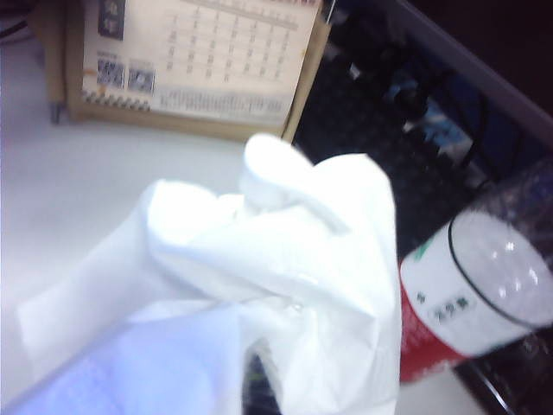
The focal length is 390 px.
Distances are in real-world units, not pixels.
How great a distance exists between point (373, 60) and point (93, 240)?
0.345 meters

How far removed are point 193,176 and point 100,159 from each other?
0.068 m

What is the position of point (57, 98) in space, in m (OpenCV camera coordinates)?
(-0.161, -0.077, 0.284)

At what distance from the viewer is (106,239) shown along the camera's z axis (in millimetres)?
244

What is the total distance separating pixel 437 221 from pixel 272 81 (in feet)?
0.584

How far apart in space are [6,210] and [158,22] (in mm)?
159

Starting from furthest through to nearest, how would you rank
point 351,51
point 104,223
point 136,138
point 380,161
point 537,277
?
point 351,51
point 380,161
point 136,138
point 104,223
point 537,277

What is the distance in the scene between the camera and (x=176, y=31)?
281 millimetres

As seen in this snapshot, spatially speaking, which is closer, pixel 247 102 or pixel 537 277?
pixel 537 277

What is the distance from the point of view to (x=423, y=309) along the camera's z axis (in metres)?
0.194

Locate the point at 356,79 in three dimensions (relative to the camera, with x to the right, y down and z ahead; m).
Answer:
(0.081, -0.137, 0.424)

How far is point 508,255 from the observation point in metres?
0.161

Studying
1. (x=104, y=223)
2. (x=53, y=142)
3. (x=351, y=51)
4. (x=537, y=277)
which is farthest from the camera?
(x=351, y=51)

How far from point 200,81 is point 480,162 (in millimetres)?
340

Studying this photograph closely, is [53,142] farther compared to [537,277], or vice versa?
[53,142]

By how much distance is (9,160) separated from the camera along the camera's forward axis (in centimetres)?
26.3

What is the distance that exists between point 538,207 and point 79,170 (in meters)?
0.274

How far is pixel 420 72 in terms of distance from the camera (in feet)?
1.459

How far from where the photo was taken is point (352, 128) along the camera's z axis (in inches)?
14.56

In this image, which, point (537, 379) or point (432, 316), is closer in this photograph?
point (432, 316)

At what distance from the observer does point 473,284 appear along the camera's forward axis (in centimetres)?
17.2

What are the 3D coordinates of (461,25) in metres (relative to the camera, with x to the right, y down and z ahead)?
(0.133, -0.133, 0.291)

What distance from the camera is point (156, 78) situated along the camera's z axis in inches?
11.58
